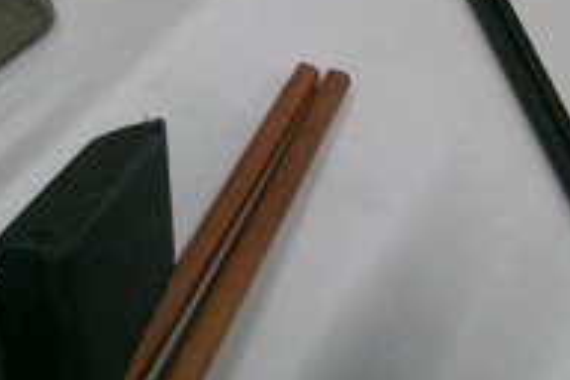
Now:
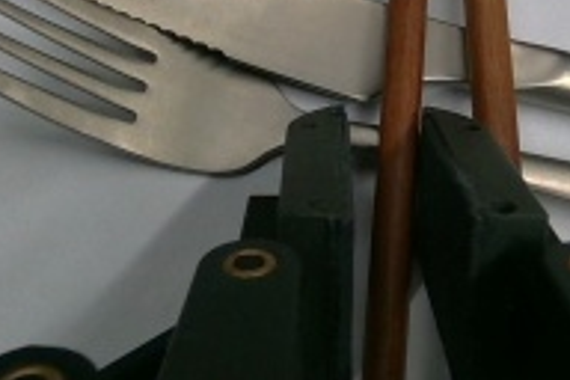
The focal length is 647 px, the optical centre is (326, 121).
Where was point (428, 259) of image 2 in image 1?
on the gripper
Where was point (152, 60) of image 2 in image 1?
out of view
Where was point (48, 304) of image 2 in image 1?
out of view
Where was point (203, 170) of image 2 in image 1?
out of view
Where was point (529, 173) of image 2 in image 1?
out of view
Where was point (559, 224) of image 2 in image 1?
out of view
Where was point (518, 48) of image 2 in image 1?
out of view
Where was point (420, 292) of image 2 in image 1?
out of view
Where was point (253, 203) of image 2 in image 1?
on the gripper
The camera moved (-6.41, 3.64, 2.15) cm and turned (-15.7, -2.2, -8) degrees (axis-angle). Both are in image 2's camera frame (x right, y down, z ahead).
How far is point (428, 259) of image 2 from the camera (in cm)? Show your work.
Match in image 1: it moves with the camera, so can't triangulate
Estimated depth ≈ 8.8 cm
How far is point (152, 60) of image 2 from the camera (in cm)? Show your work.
Match in image 1: out of view, so can't triangulate
Estimated depth ≈ 11.8 cm
